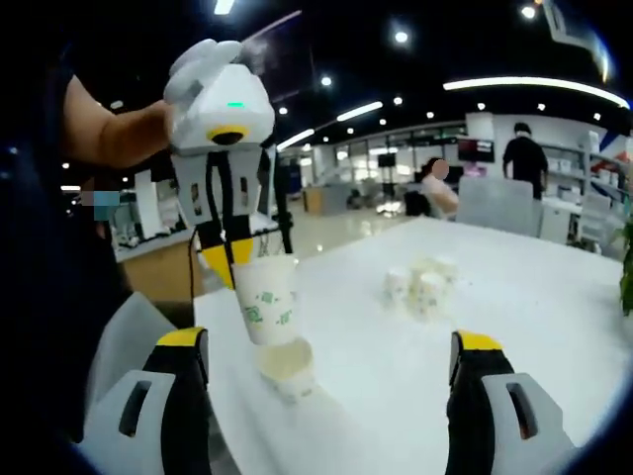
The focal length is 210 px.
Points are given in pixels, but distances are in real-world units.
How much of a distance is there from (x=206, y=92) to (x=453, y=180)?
5.58 meters

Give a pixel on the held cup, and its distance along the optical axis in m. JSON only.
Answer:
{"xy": [265, 299], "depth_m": 0.171}

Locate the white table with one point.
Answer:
[534,297]

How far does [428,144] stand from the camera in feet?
15.55

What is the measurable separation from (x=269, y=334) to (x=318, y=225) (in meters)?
4.60

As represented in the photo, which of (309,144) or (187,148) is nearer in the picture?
(187,148)

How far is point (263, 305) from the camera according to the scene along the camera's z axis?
171 mm

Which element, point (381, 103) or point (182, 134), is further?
point (381, 103)

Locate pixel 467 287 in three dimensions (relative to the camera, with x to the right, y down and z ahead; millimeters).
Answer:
(352, 117, 428)

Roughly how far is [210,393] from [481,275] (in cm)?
67.5

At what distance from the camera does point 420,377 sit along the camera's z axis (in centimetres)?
23.7

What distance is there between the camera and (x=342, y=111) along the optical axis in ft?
14.55

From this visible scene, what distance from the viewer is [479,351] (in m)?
0.07

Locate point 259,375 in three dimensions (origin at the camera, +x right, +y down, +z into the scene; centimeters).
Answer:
(-10.7, 21.6, 27.3)

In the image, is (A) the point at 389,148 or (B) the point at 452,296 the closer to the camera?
(B) the point at 452,296

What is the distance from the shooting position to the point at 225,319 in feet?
1.40

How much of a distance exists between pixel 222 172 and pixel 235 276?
9.4cm

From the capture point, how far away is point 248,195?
0.18 metres

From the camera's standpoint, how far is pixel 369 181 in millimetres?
5431
